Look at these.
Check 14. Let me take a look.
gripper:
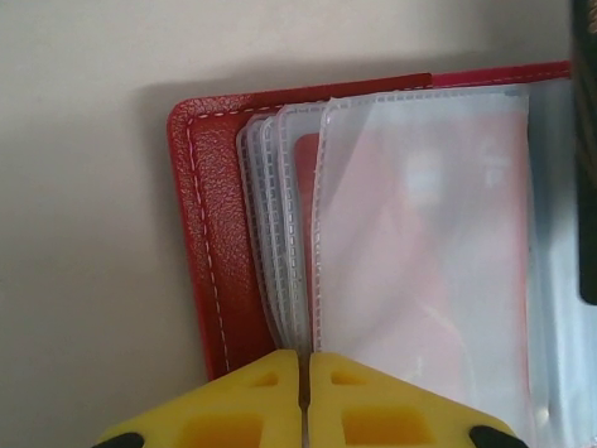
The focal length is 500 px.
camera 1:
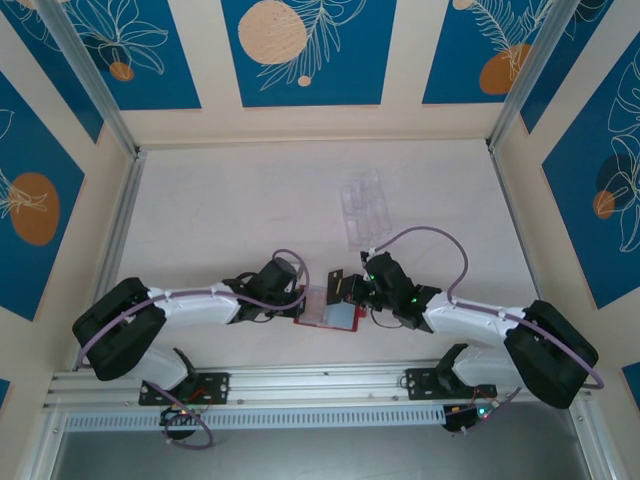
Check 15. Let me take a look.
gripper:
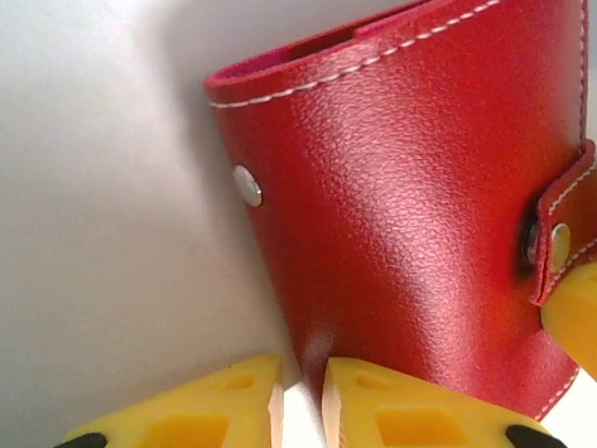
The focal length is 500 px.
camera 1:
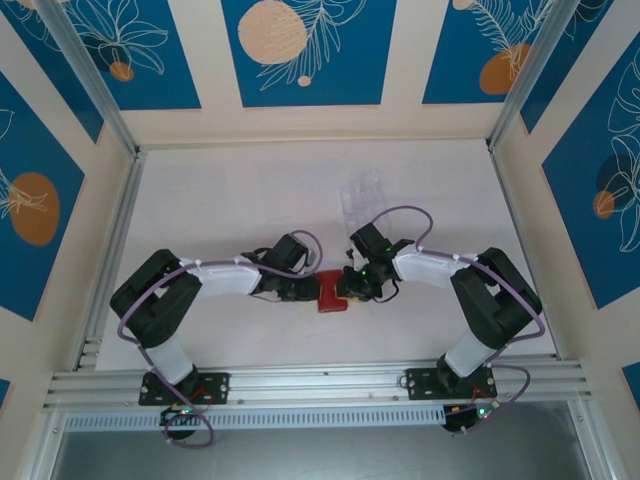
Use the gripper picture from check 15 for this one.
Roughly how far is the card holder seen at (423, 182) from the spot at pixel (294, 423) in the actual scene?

Just about 5.7 cm.

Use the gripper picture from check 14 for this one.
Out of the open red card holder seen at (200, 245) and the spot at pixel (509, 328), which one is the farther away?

The spot at pixel (509, 328), it's more distant.

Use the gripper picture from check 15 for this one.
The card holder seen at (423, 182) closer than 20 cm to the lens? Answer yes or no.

yes

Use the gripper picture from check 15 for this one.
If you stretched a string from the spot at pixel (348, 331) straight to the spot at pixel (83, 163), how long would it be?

5.1 cm

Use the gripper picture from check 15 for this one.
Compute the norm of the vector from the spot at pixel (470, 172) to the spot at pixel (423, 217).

Straight line: 1.2 cm.

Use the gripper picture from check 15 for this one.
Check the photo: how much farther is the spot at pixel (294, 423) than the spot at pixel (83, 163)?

Approximately 3.5 cm.

